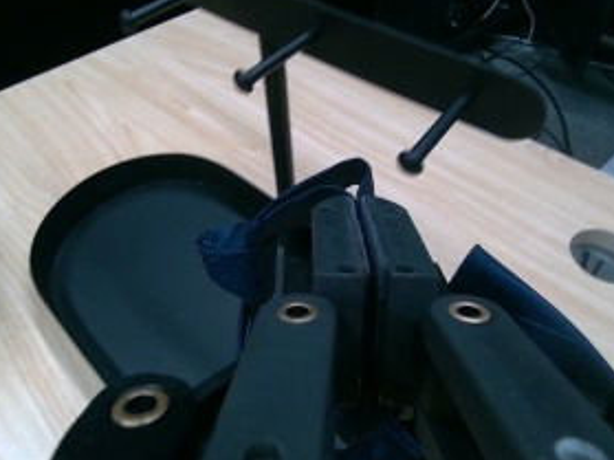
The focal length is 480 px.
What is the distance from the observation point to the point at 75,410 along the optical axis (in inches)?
10.94

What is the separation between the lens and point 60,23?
3.246 ft

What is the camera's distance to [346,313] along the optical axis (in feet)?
0.258

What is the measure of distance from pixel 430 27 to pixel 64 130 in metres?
1.358

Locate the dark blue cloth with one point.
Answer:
(229, 254)

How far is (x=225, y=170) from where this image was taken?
1.186 ft

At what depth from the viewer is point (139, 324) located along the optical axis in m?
0.311

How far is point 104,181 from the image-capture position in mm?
373

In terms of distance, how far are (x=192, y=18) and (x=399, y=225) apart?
1.957 feet

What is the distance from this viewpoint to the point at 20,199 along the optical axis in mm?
396

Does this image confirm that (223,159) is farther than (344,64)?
Yes

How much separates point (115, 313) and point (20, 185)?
174 millimetres

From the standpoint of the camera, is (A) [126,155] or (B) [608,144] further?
(B) [608,144]

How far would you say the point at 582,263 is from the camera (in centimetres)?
34.2

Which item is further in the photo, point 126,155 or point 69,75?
point 69,75

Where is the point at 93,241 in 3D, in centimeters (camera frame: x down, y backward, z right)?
(0.8, -36.0, -15.9)

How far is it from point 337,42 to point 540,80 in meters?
1.680

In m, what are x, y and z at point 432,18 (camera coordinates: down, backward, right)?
(-0.677, -1.505, 0.403)
